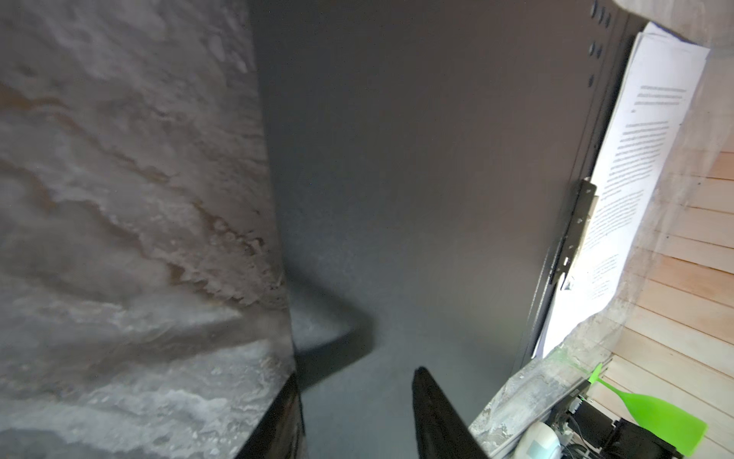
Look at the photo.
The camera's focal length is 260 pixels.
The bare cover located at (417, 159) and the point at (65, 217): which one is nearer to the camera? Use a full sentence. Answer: Of the two, the bare cover located at (417, 159) and the point at (65, 217), the one nearest the camera is the point at (65, 217).
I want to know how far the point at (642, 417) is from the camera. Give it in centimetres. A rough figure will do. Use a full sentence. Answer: The point at (642, 417) sits 55 cm from the camera.
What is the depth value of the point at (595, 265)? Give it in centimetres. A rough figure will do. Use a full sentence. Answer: The point at (595, 265) has a depth from the camera of 31 cm.
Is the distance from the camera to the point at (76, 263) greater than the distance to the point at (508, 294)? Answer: no
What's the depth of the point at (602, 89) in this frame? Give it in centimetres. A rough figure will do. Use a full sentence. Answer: From the viewpoint of this photo, the point at (602, 89) is 17 cm away.
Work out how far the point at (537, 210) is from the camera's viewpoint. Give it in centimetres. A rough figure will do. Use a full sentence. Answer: The z-distance from the camera to the point at (537, 210) is 17 cm.
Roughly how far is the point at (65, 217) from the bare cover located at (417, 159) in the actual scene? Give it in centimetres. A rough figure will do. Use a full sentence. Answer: Measured in 3D, the distance from the point at (65, 217) to the bare cover located at (417, 159) is 10 cm.
